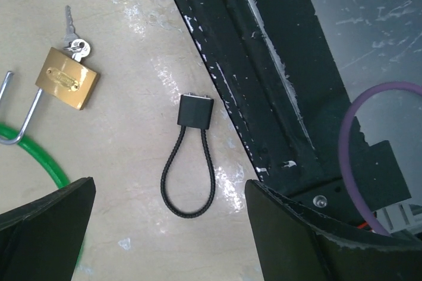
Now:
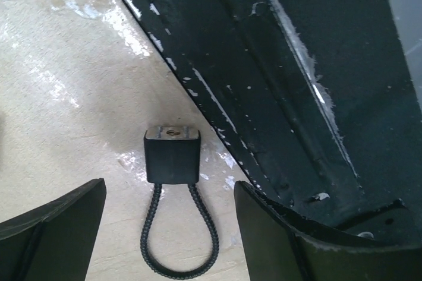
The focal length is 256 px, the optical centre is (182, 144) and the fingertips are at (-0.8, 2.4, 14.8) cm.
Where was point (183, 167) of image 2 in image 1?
[200, 117]
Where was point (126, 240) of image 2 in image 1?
[152, 176]
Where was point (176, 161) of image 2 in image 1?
[196, 112]
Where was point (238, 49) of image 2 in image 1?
[242, 55]
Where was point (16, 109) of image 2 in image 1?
[113, 71]
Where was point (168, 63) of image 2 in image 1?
[202, 58]
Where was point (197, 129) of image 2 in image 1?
[212, 98]
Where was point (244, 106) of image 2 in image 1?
[242, 88]
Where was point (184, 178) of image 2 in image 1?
[199, 124]
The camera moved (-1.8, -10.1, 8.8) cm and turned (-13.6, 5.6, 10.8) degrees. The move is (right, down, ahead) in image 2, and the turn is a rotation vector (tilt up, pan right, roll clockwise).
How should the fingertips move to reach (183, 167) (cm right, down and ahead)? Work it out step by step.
Same point in image 1: (200, 117)
Lens distortion: small
Corrected for the turn = (200, 117) rotated by (13.6, -5.6, -10.8) degrees = (164, 52)
Shift in y = 52 - 167 = -115 px
Pixels from centre = 52 - 144 = -92 px
Depth = (focal length × move down - pixels from centre × move ahead) / shift = (256 × (-10.1) - (-92) × 8.8) / (-115) = (-2585.6 - (-809.6)) / (-115) = -1776 / (-115) = 15.4 cm
Right of the camera = (x - centre x) × depth / focal length = (183 - 182) × 15.4 / 256 = 0.1 cm
Down from the camera = (y - centre y) × depth / focal length = (167 - 144) × 15.4 / 256 = 1.4 cm
From the fingertips = (right, down, depth) - fingertips = (0.1, 1.4, 15.4) - (-0.8, 2.4, 14.8) = (0.9, -1.0, 0.6) cm
Would the fingertips close on that exact spot? maybe
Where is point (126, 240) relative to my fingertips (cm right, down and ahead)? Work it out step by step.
Same point in image 1: (152, 176)
Lens distortion: small
Corrected for the turn = (152, 176) rotated by (13.6, -5.6, -10.8) degrees = (127, 123)
Shift in y = 123 - 240 = -117 px
Pixels from centre = 123 - 144 = -21 px
Depth = (focal length × move down - pixels from centre × move ahead) / shift = (256 × (-10.1) - (-21) × 8.8) / (-117) = (-2585.6 - (-184.8)) / (-117) = -2400.8 / (-117) = 20.5 cm
Right of the camera ≈ -4.6 cm
Down from the camera ≈ 7.8 cm
From the fingertips = (right, down, depth) - fingertips = (-4.6, 7.8, 20.5) - (-0.8, 2.4, 14.8) = (-3.8, 5.4, 5.7) cm
Would the fingertips close on that exact spot? no
